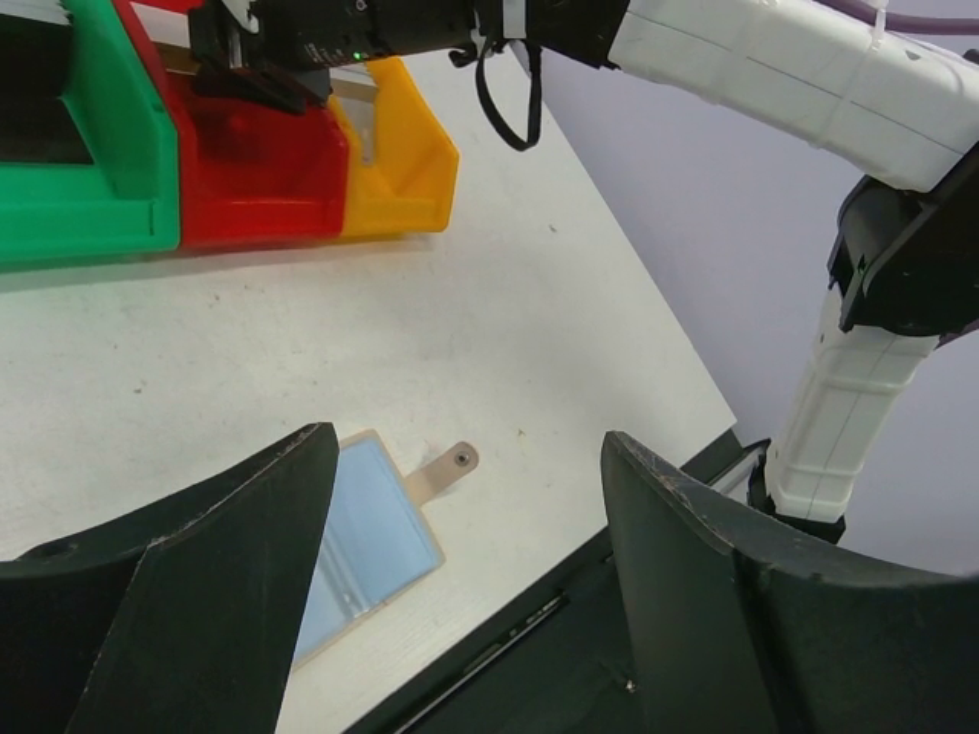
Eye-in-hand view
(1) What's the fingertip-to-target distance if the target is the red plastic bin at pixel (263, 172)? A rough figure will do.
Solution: 39 centimetres in a straight line.
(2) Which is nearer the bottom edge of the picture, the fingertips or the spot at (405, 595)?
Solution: The spot at (405, 595) is nearer the bottom of the picture than the fingertips.
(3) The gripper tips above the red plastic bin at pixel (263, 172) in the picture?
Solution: No.
